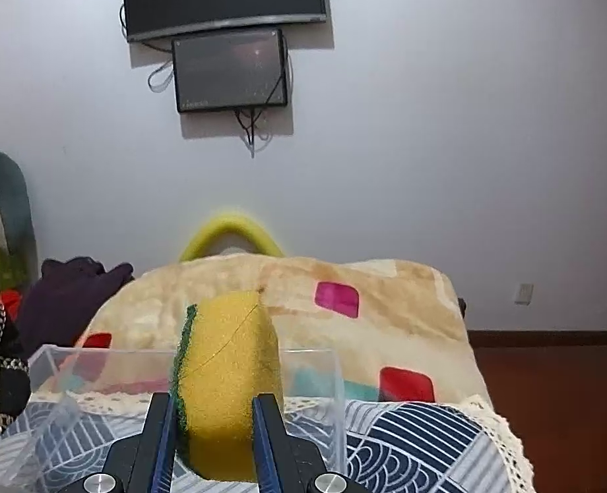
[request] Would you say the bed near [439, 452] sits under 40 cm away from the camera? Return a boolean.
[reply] True
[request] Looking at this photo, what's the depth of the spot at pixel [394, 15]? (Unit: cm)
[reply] I'd say 132.0 cm.
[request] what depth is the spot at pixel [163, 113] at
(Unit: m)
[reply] It's roughly 1.426 m from the lens.
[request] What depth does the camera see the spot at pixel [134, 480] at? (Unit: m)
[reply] Maybe 0.068 m.
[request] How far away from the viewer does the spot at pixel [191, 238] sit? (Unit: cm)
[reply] 157.6 cm.
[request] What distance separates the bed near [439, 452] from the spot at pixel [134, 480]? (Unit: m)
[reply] Roughly 0.241 m in a straight line.
